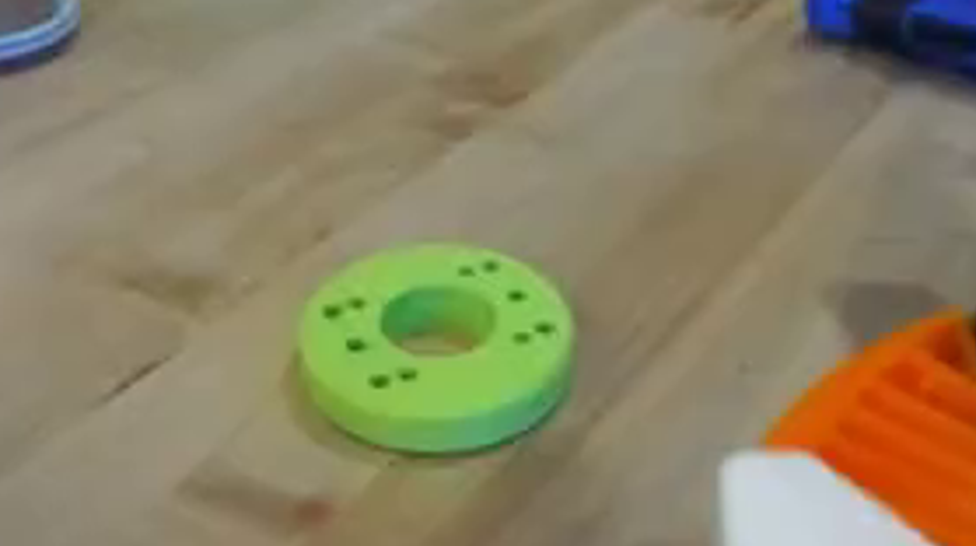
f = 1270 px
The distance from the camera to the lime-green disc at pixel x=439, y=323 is 43.4 centimetres.
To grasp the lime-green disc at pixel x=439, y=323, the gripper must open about 8.5 centimetres.
